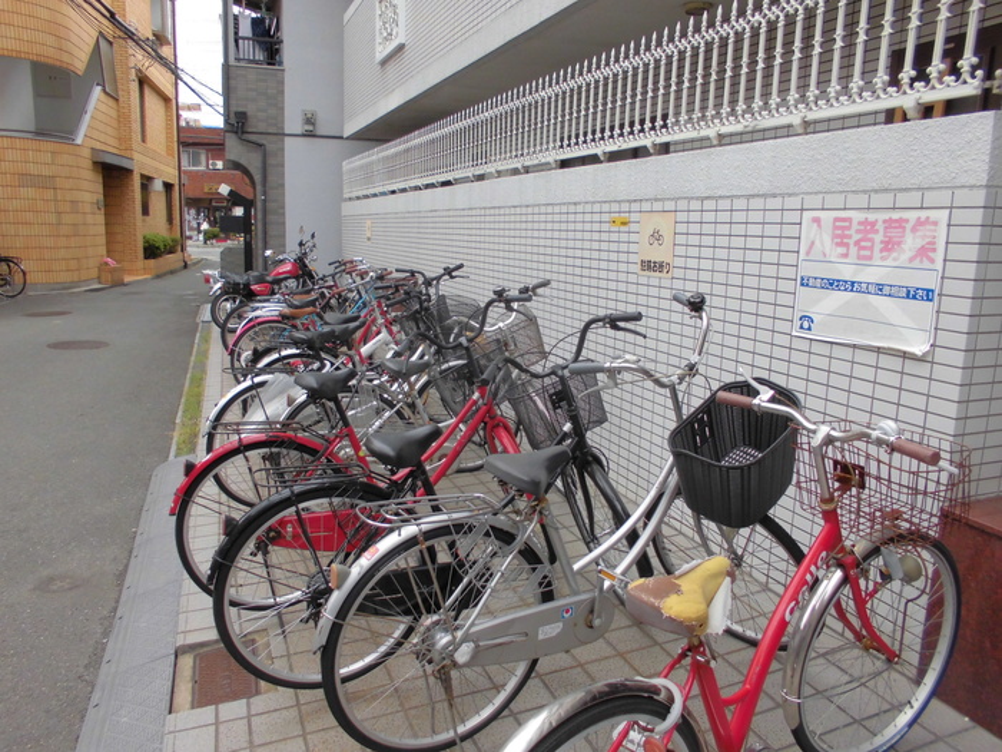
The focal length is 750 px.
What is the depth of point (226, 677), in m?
2.508
